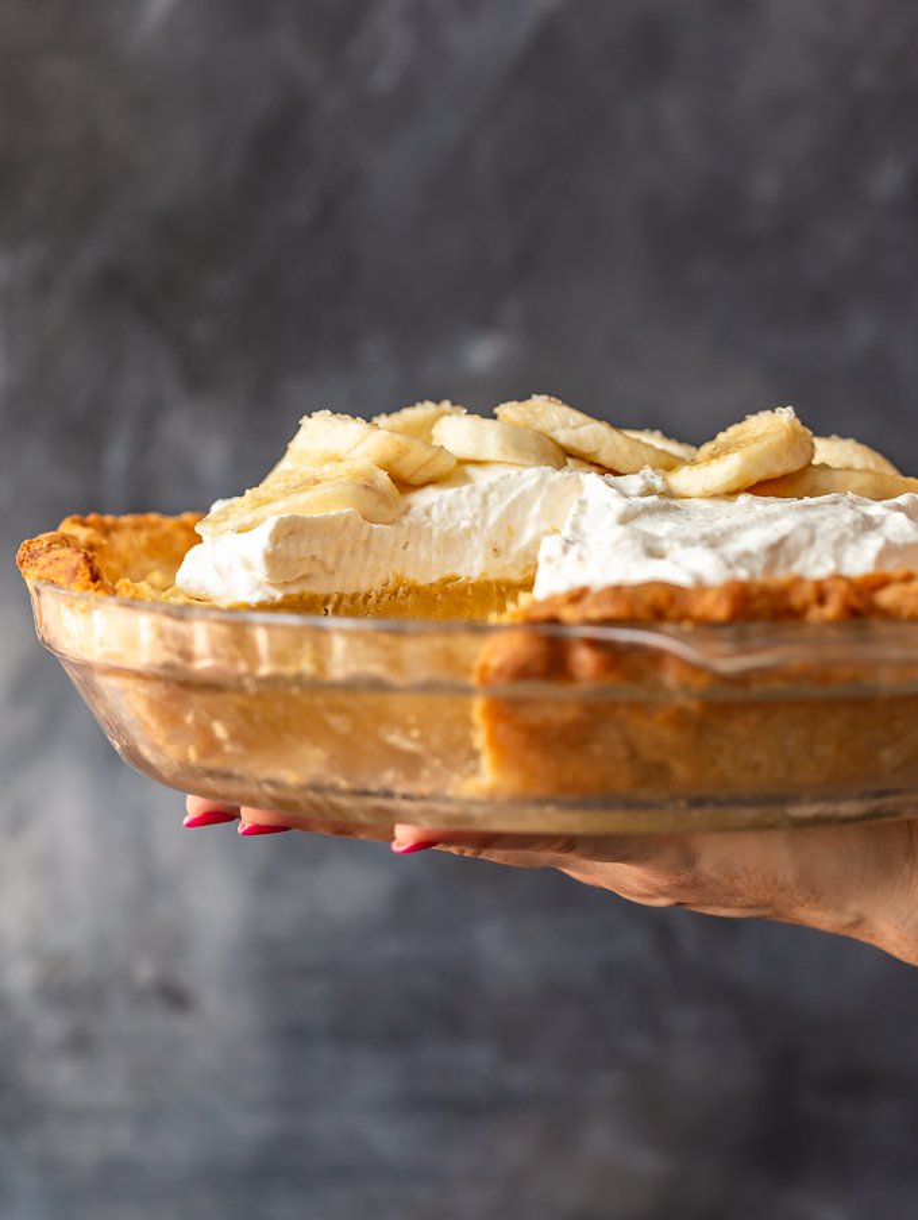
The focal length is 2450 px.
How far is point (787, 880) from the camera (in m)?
0.56
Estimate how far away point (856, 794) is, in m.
0.45
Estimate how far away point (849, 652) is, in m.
0.42
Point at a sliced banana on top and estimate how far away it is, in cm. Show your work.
Position in the image: (309, 497)
Opposite edges: (199, 521), (393, 483)
Apparent size = sqrt((393 - 199)^2 + (521 - 483)^2) = 198 px
Physical size ≈ 4.2 cm
Depth = focal length * physical size / apparent size = 2450 * 4.2 / 198 = 52.0 cm
